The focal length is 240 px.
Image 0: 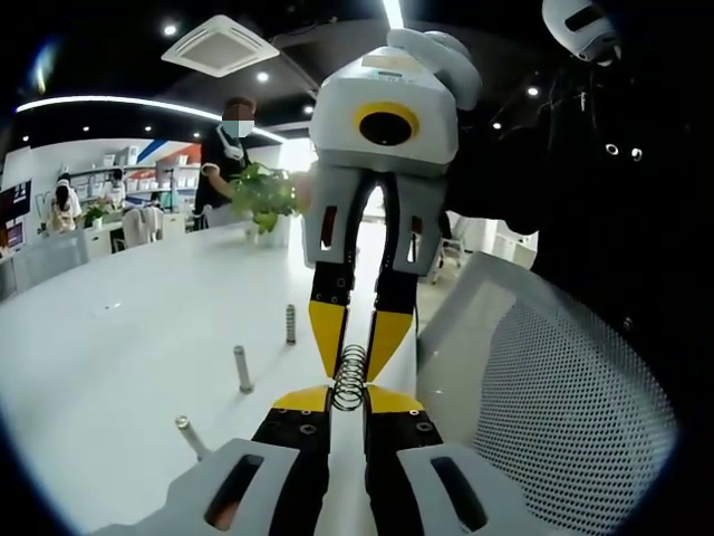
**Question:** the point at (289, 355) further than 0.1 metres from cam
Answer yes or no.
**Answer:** yes

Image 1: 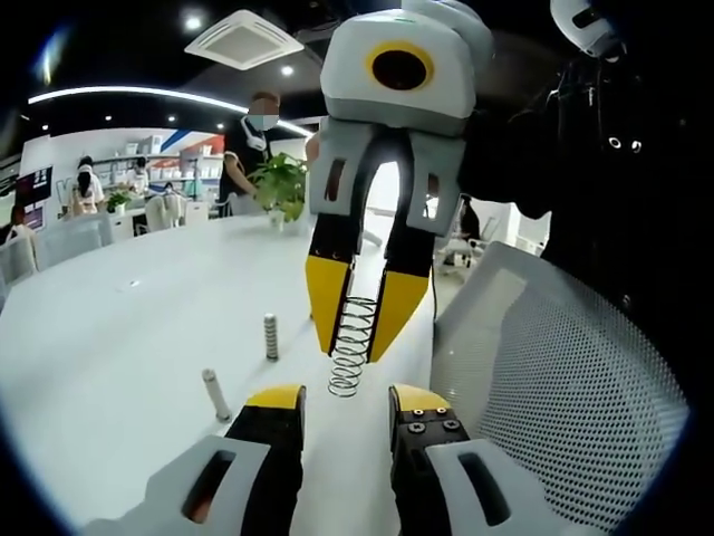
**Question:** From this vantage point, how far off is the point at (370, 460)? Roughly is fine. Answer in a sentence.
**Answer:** It's about 0.15 metres away.

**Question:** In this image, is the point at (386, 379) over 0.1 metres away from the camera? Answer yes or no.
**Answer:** yes

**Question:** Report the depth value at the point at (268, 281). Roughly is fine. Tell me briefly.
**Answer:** 0.46 metres from the camera.

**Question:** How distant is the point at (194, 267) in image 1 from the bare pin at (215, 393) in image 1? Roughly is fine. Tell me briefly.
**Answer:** Straight line: 0.45 metres.

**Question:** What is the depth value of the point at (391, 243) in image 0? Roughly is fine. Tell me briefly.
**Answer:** Looks like 0.13 metres.

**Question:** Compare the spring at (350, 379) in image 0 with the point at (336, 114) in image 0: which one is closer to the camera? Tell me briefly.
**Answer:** Closer: the point at (336, 114) in image 0

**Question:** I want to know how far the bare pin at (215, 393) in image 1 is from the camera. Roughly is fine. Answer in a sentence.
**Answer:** The camera is 0.15 metres from the bare pin at (215, 393) in image 1.

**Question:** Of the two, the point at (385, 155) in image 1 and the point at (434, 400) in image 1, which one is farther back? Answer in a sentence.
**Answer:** The point at (385, 155) in image 1 is deeper.

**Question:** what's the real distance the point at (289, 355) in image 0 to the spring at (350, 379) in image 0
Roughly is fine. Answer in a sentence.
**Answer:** My estimate is 0.19 metres.

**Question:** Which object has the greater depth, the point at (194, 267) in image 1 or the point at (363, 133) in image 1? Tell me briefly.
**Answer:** Farther: the point at (194, 267) in image 1

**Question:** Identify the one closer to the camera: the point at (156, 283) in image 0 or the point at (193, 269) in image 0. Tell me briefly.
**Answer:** The point at (156, 283) in image 0, it seems.

